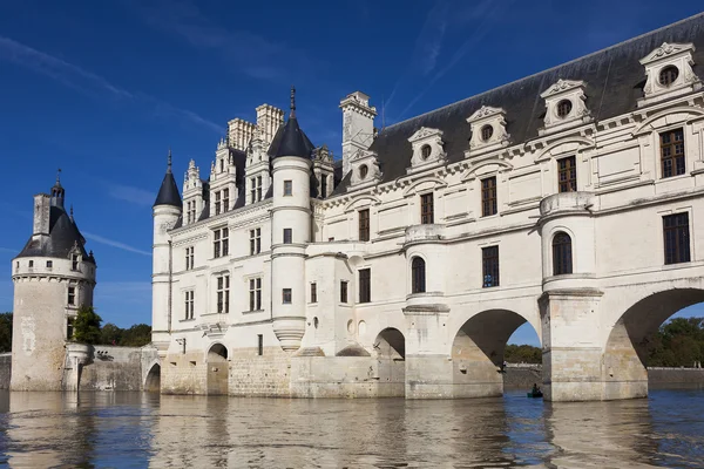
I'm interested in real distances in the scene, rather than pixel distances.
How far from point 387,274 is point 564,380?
11.2 metres

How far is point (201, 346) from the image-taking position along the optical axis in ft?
141

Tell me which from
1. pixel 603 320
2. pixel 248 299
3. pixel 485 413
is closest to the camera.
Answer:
pixel 485 413

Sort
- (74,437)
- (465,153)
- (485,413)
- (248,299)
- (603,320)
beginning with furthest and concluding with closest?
(248,299) > (465,153) > (603,320) > (485,413) > (74,437)

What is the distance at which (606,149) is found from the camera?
27844 millimetres

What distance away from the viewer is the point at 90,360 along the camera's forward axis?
187 ft

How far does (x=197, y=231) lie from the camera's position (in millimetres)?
44375

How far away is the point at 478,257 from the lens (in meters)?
31.5

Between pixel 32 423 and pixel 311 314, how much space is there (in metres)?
16.9

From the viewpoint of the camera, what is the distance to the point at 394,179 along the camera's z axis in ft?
116

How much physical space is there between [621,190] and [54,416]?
804 inches

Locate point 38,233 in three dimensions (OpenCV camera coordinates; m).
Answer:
(-24.56, -0.05, 60.03)

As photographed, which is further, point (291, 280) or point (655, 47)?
point (291, 280)

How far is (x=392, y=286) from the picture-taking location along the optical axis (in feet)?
115

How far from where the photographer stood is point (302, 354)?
36.2m

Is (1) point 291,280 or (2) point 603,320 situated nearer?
(2) point 603,320

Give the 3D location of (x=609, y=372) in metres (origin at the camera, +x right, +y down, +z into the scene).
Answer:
(8.92, 4.78, 26.58)

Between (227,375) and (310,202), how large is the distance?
11768 millimetres

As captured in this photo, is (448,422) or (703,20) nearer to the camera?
(448,422)

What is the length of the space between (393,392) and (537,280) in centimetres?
1032

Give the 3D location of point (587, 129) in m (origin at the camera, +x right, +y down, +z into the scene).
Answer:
(8.66, -3.86, 28.23)

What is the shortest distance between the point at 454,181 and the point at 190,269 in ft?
61.1

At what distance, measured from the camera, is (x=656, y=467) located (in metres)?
10.7
